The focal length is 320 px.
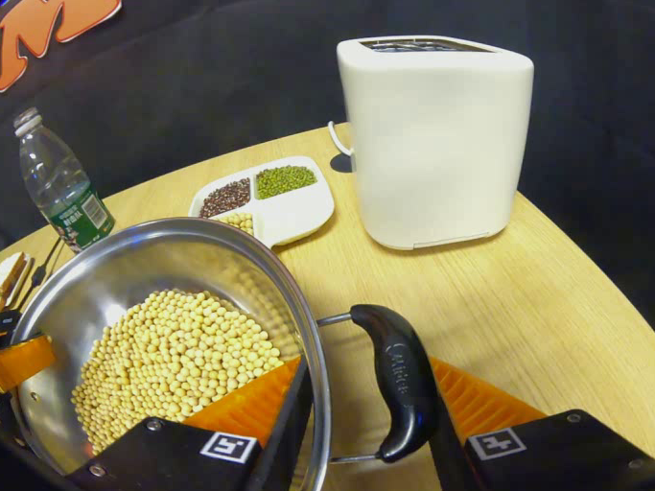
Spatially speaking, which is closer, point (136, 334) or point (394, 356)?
point (394, 356)

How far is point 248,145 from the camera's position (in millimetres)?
538

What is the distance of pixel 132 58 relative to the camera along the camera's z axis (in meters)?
0.355

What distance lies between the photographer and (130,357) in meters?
0.196

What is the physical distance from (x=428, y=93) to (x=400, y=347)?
0.471 feet

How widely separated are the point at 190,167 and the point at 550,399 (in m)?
0.540

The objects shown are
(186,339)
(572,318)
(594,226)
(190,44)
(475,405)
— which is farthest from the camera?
(594,226)

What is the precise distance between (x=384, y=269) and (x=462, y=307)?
67 mm

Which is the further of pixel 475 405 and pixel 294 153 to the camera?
pixel 294 153

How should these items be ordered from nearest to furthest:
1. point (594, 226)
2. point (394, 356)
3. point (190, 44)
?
point (394, 356), point (190, 44), point (594, 226)

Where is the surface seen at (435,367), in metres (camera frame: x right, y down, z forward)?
(0.048, 0.065, 0.126)

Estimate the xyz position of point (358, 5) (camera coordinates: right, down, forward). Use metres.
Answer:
(0.039, -0.469, 0.376)

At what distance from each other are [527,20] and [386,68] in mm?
602

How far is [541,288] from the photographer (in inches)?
7.10

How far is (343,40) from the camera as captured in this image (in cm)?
42.5

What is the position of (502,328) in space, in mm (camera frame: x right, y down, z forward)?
(110, 62, 168)

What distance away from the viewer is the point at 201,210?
331 millimetres

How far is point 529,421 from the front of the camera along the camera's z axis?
2.73 inches

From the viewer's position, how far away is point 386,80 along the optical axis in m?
0.137

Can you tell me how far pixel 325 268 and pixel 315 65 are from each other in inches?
16.96

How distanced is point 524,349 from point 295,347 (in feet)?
0.453

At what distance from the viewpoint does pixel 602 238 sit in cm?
46.6

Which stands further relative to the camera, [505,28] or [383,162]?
[505,28]
